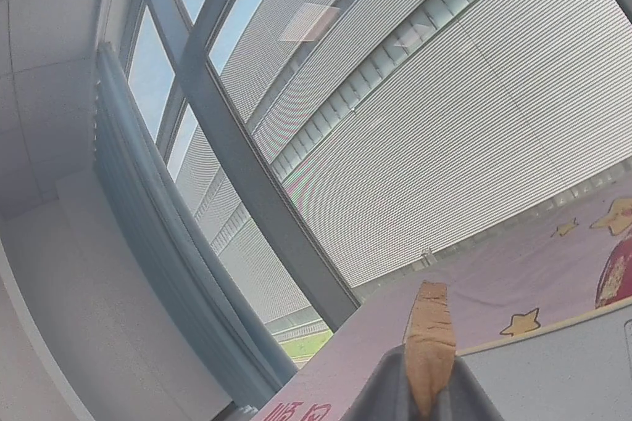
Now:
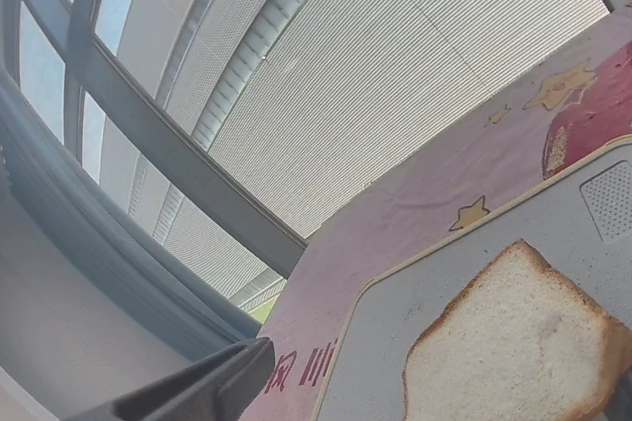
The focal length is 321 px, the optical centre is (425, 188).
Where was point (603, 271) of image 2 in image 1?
[626, 409]
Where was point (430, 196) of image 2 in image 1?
[487, 291]
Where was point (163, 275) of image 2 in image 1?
[209, 283]
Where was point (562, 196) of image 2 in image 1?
[607, 329]
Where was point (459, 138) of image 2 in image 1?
[524, 238]
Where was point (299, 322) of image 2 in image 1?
[338, 375]
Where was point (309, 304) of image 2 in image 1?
[351, 361]
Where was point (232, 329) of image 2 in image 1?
[260, 354]
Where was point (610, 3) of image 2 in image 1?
out of view
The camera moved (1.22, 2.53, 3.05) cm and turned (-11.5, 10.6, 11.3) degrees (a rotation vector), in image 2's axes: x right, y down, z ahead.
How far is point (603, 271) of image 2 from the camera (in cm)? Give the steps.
Same point in image 1: (626, 409)
Lens distortion: too large to triangulate
Depth by eye ≈ 12.5 cm
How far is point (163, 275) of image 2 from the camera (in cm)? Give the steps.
Same point in image 1: (209, 283)
Lens distortion: too large to triangulate
Depth by eye ≈ 134.9 cm
